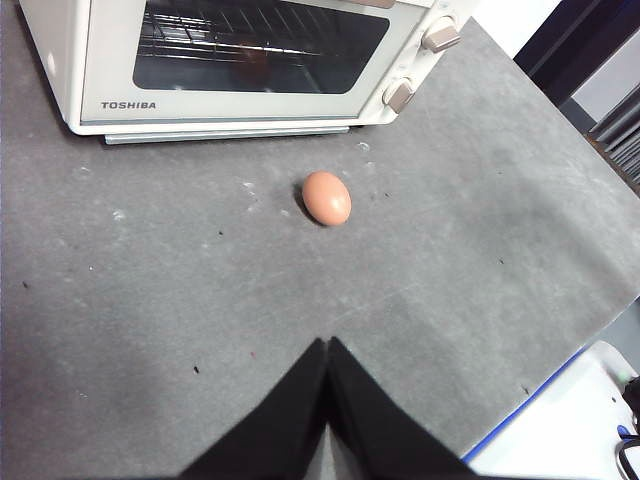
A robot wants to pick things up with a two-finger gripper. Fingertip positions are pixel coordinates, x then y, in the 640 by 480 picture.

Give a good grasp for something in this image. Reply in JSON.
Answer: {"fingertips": [[302, 170], [351, 236]]}

